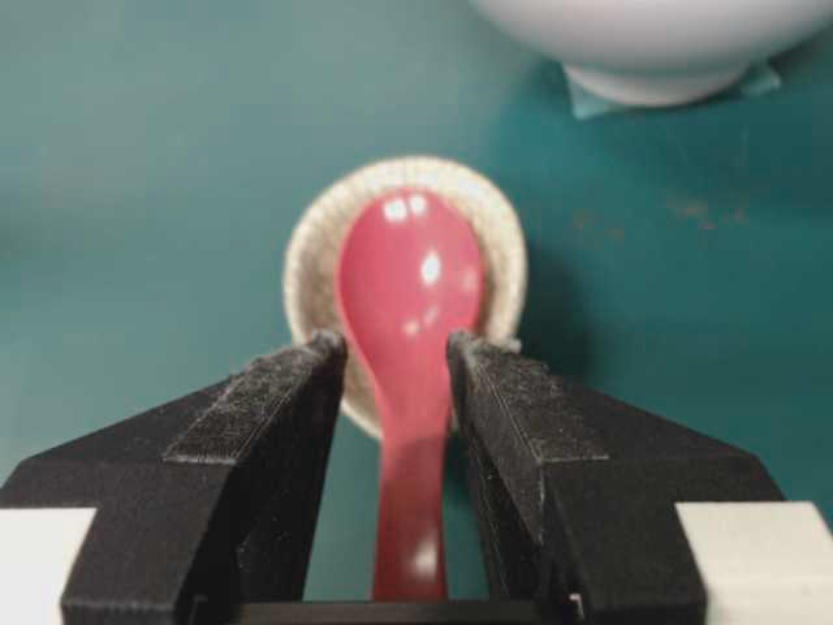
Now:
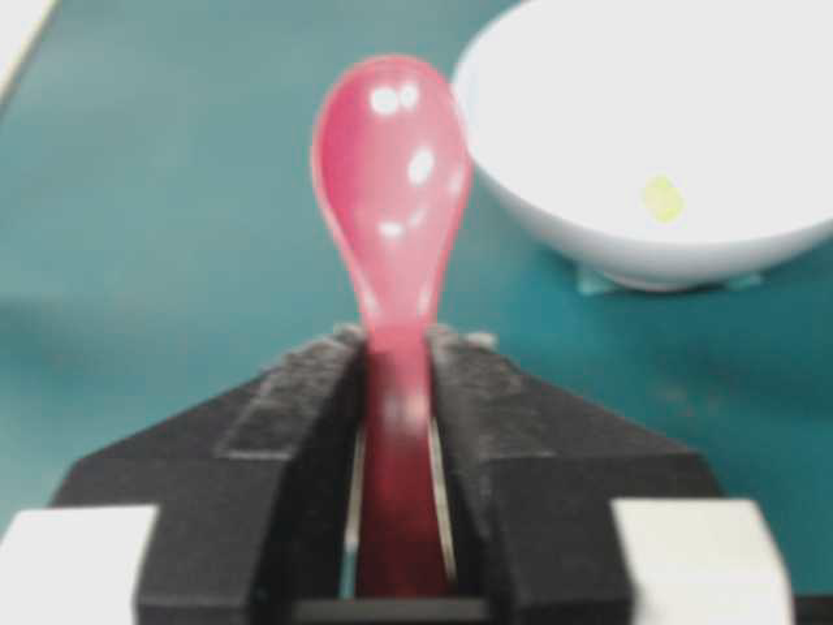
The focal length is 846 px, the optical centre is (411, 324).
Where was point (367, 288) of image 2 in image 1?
moved
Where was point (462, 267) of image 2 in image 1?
[440, 106]
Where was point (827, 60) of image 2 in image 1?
out of view
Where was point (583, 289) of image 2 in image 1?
[580, 112]
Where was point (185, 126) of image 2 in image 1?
out of view
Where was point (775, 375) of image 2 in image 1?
[805, 177]
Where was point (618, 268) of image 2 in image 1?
[618, 60]
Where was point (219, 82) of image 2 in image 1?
out of view
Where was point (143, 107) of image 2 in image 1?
out of view
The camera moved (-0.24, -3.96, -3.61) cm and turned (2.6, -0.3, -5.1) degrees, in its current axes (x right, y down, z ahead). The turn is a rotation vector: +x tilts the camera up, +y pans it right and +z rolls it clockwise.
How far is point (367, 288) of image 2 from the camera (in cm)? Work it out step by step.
In image 1: it moved, so can't triangulate
Depth by eye ≈ 16.7 cm
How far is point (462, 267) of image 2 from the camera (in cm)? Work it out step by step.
In image 1: (440, 106)
Lens distortion: small
Corrected for the turn = (440, 106) rotated by (-2.6, 0.3, 5.1) degrees = (461, 150)
Disparity in y = 150 - 267 = -117 px
Pixels from centre = 150 - 324 = -174 px
Depth = (focal length * move down - pixels from centre * move ahead) / disparity = (846 * (-3.96) - (-174) * (-3.61)) / (-117) = (-3350.16 - 628.14) / (-117) = -3978.3 / (-117) = 34.0 cm
